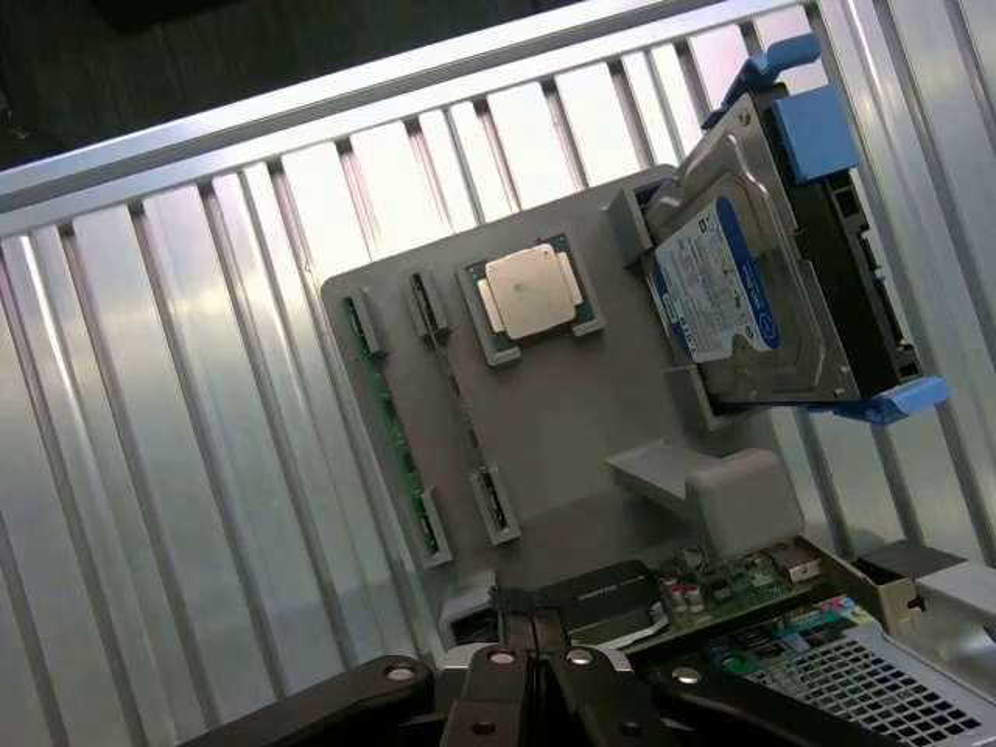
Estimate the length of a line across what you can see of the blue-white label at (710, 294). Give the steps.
Actual span ≈ 5.9 cm
Opposite edges: (688, 223), (731, 357)
Apparent span = sqrt((731 - 688)^2 + (357 - 223)^2) = 141 px
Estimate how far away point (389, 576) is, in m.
0.331
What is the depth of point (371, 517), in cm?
33.3
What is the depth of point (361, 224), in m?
0.338
